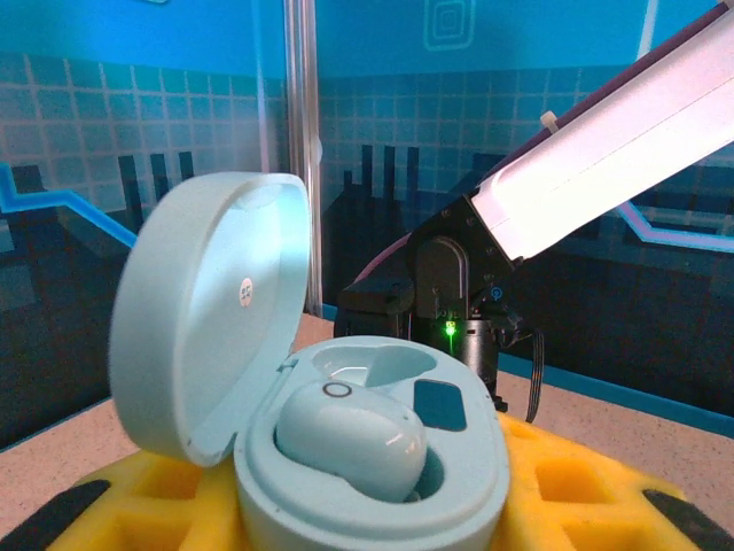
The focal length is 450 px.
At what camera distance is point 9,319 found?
48.4cm

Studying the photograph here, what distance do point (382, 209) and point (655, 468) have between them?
509 millimetres

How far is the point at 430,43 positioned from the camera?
2.077 ft

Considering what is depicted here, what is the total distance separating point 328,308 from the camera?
876 mm

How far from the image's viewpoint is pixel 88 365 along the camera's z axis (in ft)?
1.848

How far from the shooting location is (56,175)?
1.628 feet

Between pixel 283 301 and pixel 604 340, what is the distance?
62.6 centimetres

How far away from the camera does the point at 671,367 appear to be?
22.64 inches

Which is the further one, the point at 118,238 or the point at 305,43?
the point at 305,43

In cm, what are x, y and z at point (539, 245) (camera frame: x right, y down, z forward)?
(10.4, -1.8, 26.9)

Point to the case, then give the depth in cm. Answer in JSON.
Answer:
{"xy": [307, 495], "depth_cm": 5.1}

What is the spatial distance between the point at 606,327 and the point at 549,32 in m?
0.391

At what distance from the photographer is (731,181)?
1.618 ft

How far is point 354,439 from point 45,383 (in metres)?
0.615

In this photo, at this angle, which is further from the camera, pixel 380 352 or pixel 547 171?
pixel 547 171

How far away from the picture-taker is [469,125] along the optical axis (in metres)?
0.636

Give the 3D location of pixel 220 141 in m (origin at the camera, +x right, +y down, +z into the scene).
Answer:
(-0.219, -0.199, 0.667)

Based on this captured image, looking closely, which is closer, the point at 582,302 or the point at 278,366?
the point at 278,366
